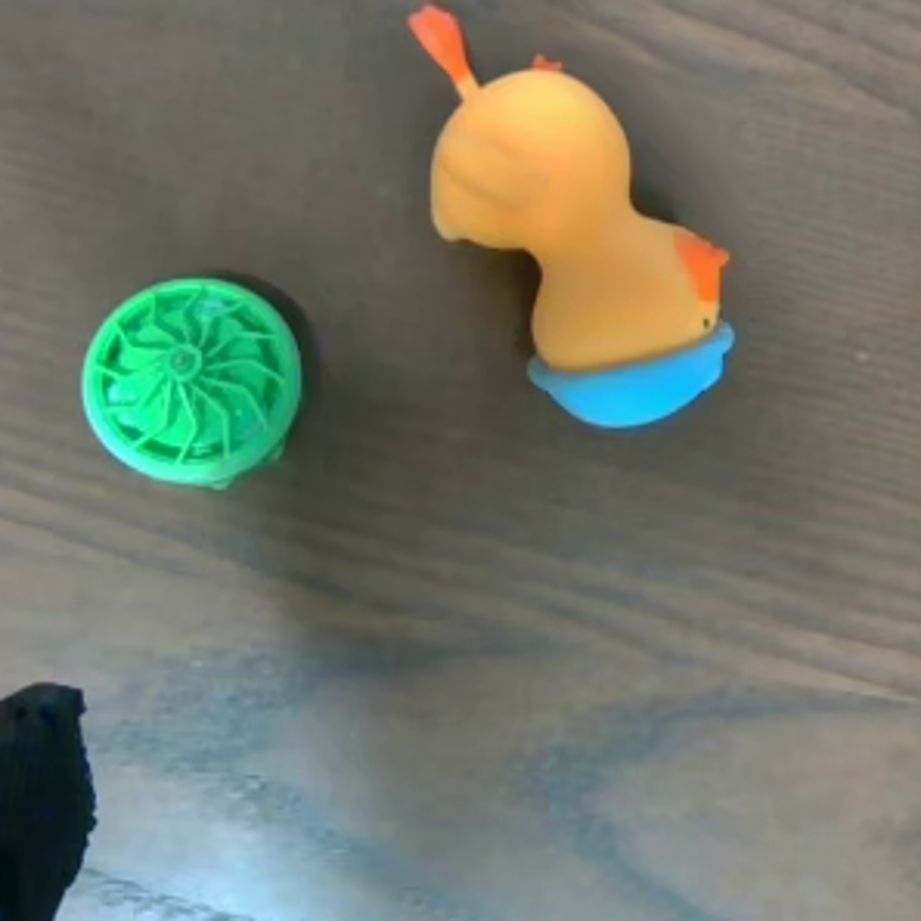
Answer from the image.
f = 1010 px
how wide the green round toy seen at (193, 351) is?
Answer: Somewhere near 0.052 m.
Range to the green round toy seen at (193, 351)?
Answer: Its depth is about 0.245 m.
